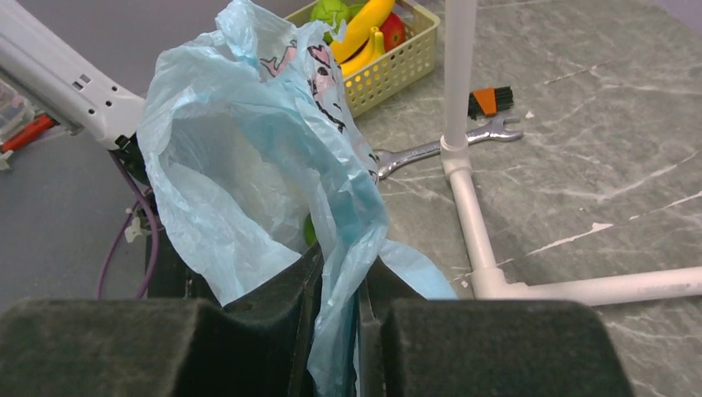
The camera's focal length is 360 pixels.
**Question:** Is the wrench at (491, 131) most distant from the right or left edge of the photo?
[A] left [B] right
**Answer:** A

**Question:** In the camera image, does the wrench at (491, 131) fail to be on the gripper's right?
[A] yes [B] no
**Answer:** B

